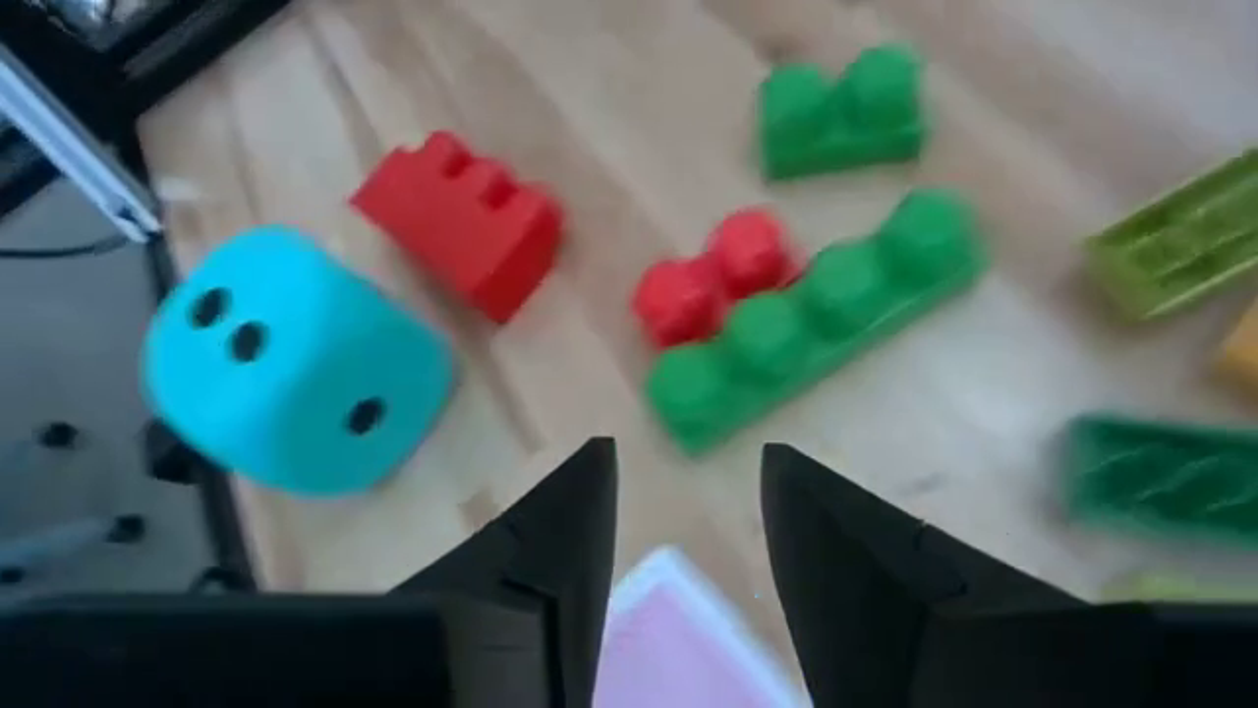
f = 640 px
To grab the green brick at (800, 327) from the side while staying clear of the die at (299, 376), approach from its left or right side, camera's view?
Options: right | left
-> right
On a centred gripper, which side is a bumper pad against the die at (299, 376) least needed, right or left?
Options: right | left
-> right
